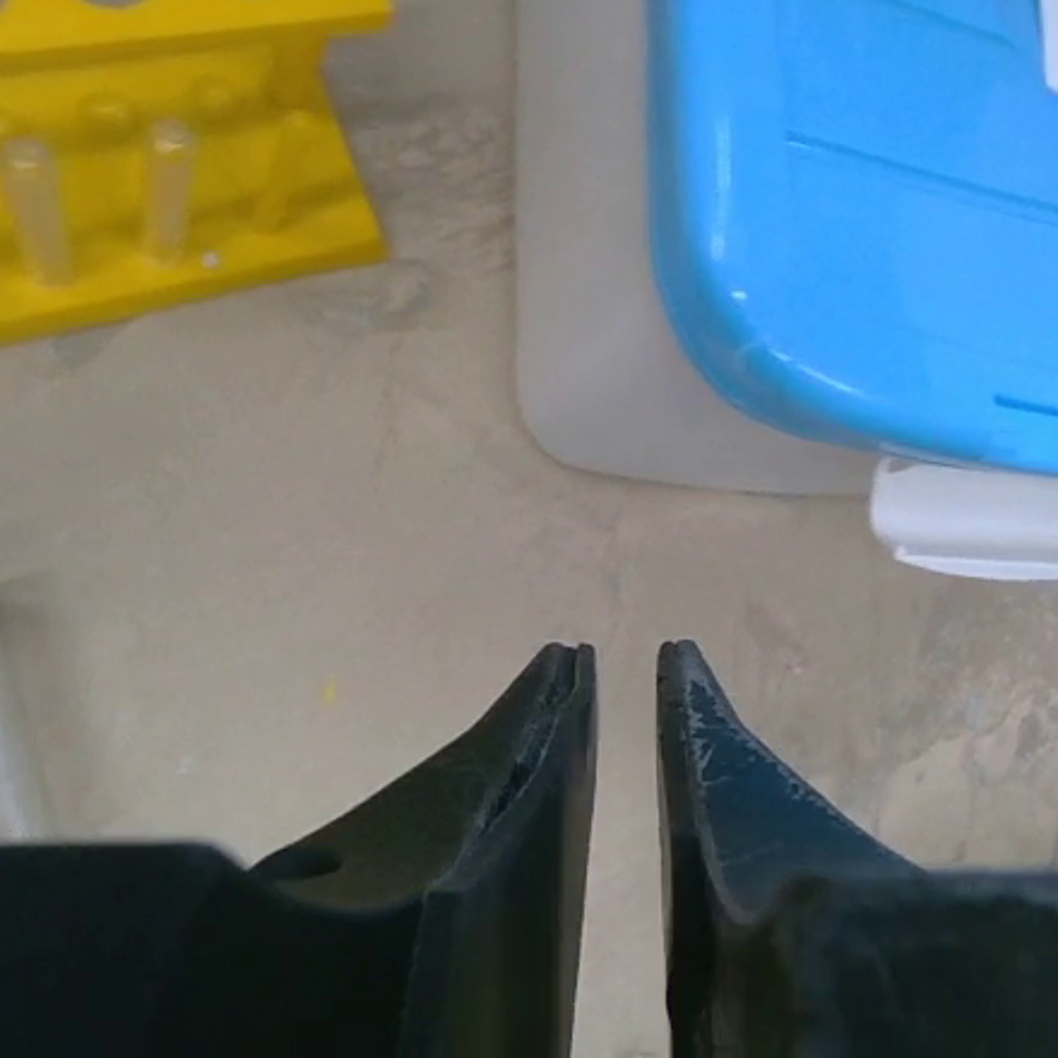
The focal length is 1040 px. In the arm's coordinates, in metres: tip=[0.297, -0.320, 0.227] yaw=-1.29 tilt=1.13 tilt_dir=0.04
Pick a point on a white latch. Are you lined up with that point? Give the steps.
White latch: at (991, 522)
Spot straight below the gripper: (356, 703)
Gap right in the picture ≈ 0.132 m
Gap up in the picture ≈ 0.044 m
Picture right, in the arm's axes = (cos(yaw), sin(yaw)) = (cos(-1.29), sin(-1.29)) = (0.277, -0.961)
Picture up, in the arm's axes = (-sin(yaw), cos(yaw)) = (0.961, 0.277)
Move = gap right × picture right + gap up × picture up = 0.132 × (0.277, -0.961) + 0.044 × (0.961, 0.277) = (0.079, -0.115) m
Goal = tip + move = (0.297, -0.320) + (0.079, -0.115) = (0.376, -0.435) m
Distance to move = √(0.079² + (-0.115)²) = 0.140 m
Lined up (within 0.02 m)? 0.140 ≥ 0.02, so no
